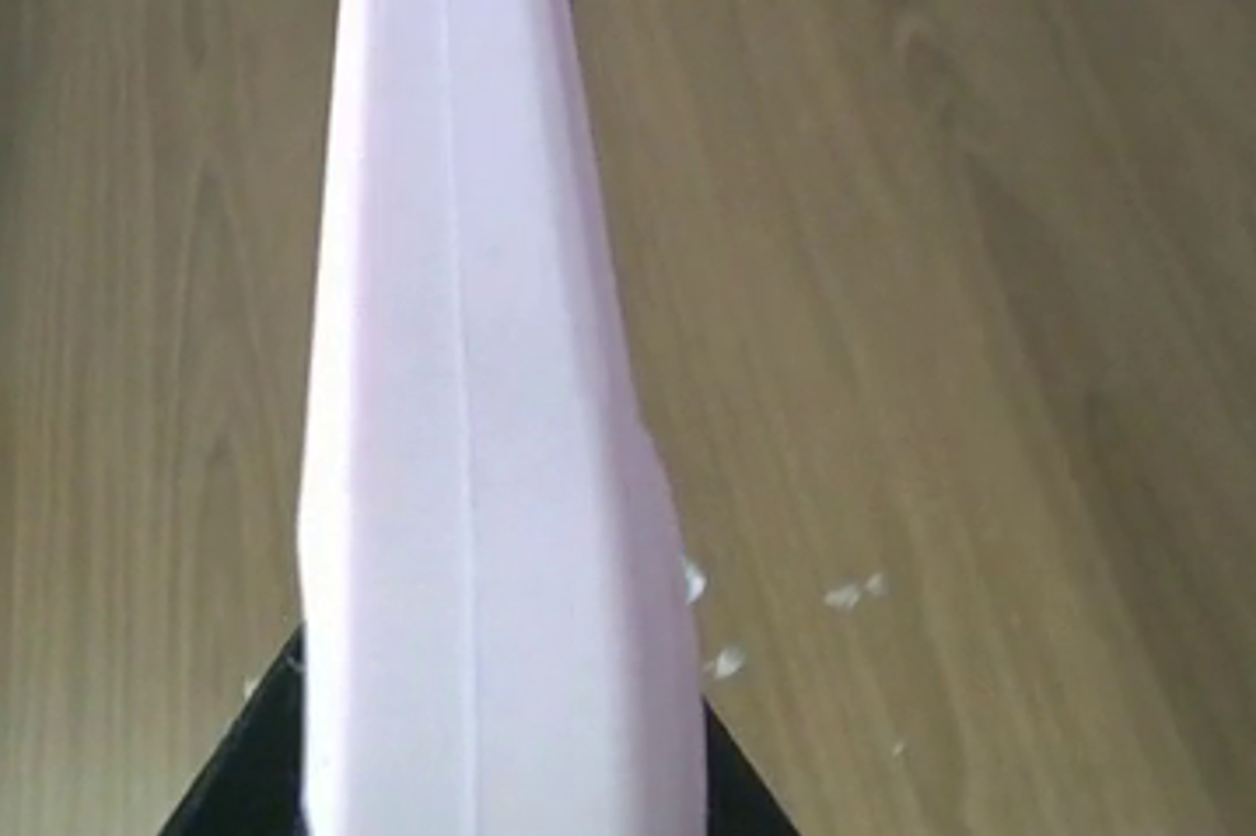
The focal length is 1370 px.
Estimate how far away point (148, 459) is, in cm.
47.4
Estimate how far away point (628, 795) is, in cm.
5.2
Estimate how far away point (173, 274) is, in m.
0.520
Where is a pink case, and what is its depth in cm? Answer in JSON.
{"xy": [505, 683], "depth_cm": 5.5}
